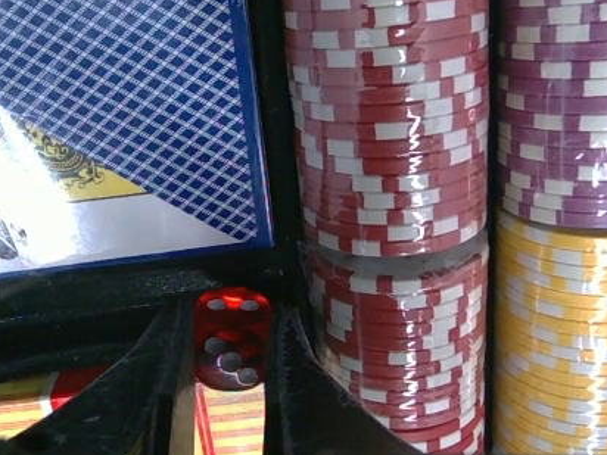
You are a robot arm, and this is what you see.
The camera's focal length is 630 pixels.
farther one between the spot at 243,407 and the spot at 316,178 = spot at 243,407
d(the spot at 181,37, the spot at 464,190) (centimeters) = 6.3
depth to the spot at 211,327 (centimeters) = 13.6
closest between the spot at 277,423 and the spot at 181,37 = spot at 277,423
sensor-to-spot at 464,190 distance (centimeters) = 12.4
